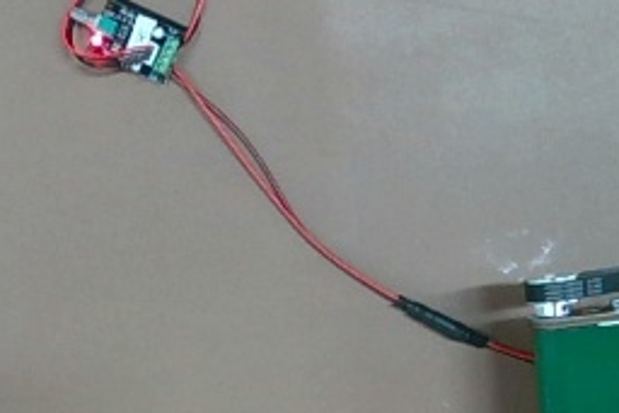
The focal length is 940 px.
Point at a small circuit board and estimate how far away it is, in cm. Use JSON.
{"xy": [136, 32], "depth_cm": 53.7}
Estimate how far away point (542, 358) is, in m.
0.500
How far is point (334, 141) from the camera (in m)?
0.550
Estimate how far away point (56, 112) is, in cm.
55.5
